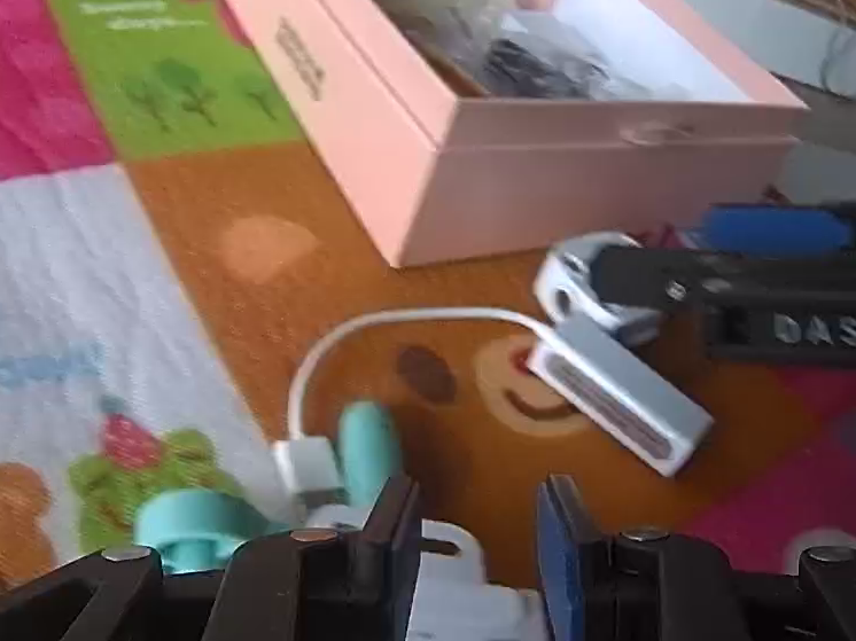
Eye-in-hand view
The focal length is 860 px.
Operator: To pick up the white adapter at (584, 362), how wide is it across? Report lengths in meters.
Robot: 0.025 m
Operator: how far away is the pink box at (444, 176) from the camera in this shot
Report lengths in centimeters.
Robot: 27.5 cm
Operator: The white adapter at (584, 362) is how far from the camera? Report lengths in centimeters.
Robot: 26.9 cm
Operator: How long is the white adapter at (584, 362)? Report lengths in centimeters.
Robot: 5.8 cm
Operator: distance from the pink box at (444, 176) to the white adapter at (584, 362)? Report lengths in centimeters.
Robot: 7.5 cm
